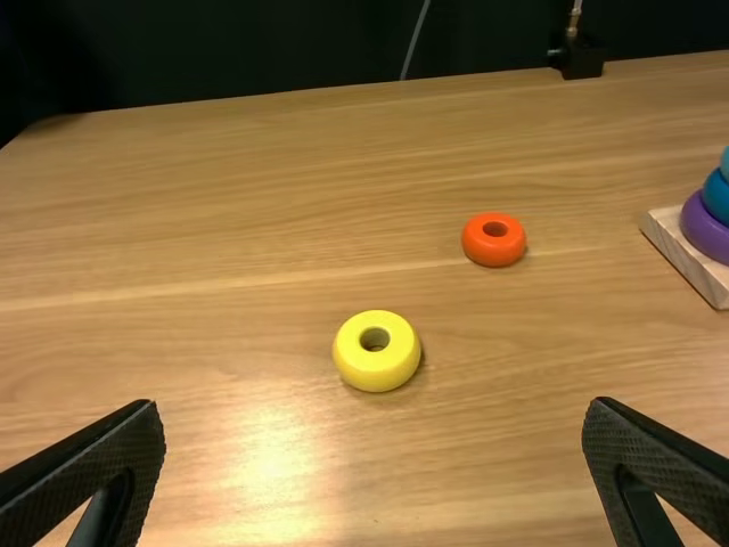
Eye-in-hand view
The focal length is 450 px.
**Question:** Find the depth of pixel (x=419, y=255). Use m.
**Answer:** 0.319 metres

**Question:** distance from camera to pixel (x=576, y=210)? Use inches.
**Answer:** 13.6 inches

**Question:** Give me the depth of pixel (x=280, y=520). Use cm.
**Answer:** 19.6 centimetres

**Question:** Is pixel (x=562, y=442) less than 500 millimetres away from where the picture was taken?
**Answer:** yep

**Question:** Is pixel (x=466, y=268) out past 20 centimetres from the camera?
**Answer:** yep

